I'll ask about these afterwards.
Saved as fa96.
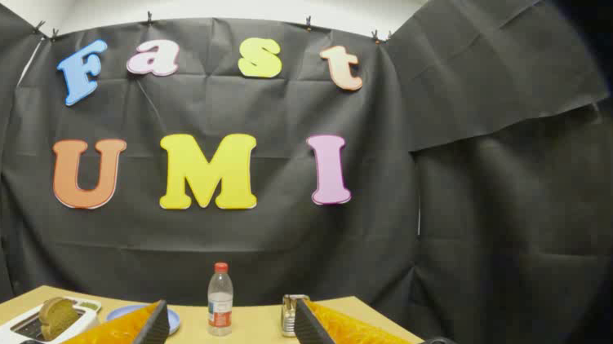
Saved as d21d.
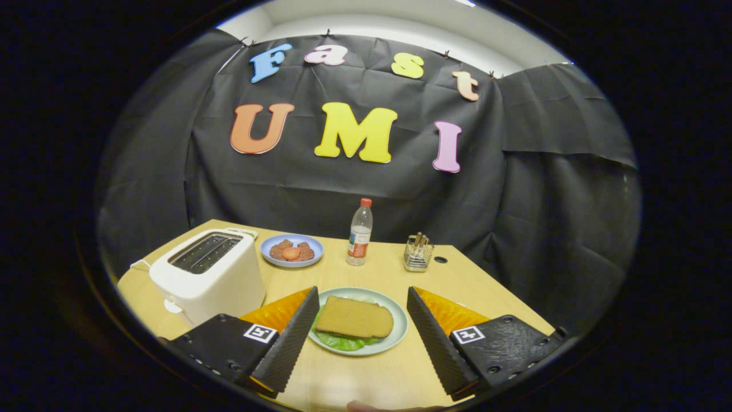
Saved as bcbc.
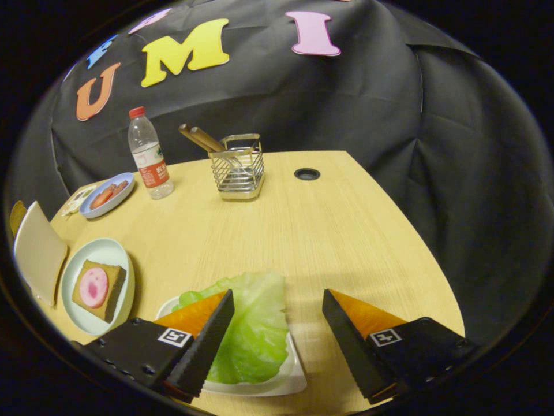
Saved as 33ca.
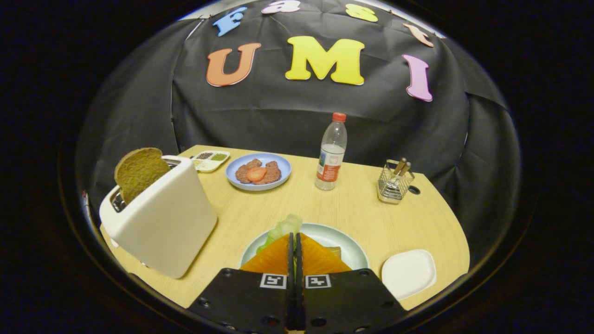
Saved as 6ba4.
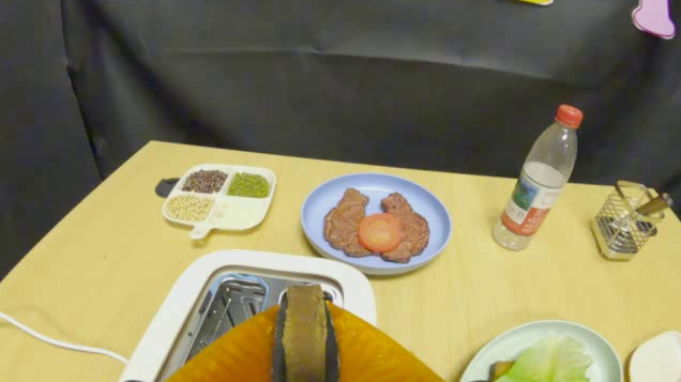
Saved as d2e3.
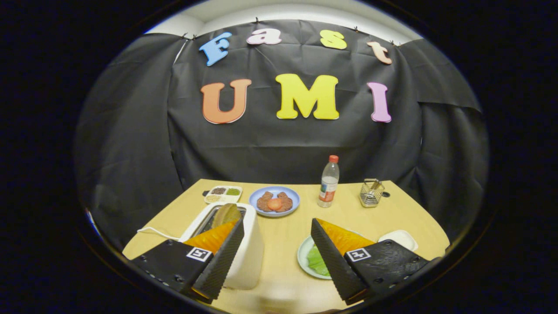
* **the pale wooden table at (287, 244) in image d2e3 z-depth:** 32.4 centimetres.
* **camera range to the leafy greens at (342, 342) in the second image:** 20.4 centimetres.
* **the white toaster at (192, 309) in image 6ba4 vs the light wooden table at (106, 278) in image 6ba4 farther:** The light wooden table.
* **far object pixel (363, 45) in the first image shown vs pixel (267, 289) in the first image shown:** Pixel (363, 45) in the first image shown.
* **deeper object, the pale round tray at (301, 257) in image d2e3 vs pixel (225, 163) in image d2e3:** Pixel (225, 163) in image d2e3.
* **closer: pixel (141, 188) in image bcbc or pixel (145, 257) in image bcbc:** Pixel (145, 257) in image bcbc.
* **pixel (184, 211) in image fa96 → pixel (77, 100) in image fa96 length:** 71.4 centimetres.
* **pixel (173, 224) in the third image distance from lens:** 28.2 centimetres.
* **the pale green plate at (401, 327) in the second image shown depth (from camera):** 27.8 centimetres.
